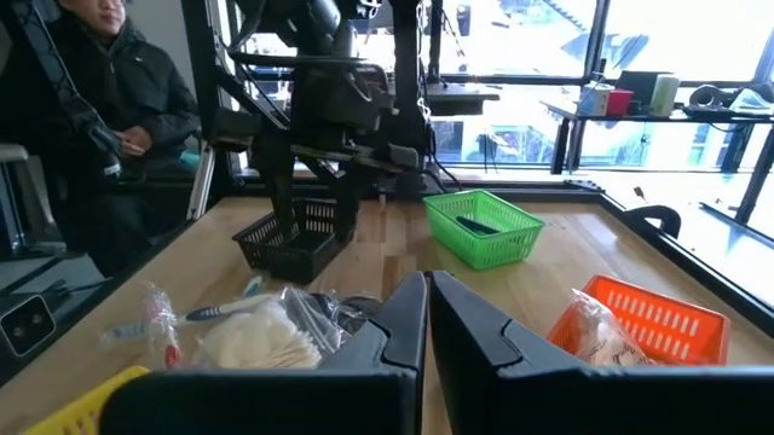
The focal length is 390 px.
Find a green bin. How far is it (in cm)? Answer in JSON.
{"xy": [487, 251], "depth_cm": 50.5}
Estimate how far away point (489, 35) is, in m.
3.25
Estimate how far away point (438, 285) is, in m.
0.09
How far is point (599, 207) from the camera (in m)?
0.74
